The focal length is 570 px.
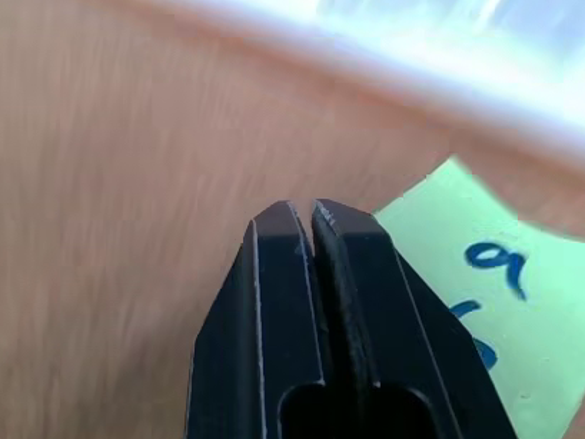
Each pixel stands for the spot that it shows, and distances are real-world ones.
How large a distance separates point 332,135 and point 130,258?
0.254 feet

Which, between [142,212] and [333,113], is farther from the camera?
[333,113]

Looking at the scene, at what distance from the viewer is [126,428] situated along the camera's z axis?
0.11m

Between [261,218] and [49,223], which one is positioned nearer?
[261,218]

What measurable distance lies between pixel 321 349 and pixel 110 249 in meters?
0.09

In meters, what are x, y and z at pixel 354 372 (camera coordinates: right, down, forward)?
(0.007, 0.017, 0.063)

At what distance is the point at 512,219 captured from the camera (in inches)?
6.08

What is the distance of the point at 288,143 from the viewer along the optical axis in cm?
17.7

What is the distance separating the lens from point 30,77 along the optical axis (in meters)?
0.19

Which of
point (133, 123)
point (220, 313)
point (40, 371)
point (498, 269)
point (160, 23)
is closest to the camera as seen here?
point (220, 313)

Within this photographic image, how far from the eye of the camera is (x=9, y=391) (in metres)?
0.11

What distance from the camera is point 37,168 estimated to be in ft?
0.53

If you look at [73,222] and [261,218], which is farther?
[73,222]

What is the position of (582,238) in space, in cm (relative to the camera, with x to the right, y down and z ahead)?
(7.5, 0.5, 15.3)

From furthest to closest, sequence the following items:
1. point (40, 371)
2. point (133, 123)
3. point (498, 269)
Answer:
1. point (133, 123)
2. point (498, 269)
3. point (40, 371)

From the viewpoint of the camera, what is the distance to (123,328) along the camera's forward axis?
0.12 meters

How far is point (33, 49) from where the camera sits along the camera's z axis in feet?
0.68

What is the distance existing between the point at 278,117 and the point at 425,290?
0.410 feet

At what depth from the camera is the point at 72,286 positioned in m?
0.13

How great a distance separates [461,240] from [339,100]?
0.07 m

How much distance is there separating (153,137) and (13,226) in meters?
0.05

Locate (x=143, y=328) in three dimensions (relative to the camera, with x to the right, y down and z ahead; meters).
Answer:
(-0.033, 0.024, 0.125)

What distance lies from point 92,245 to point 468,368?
0.11 m
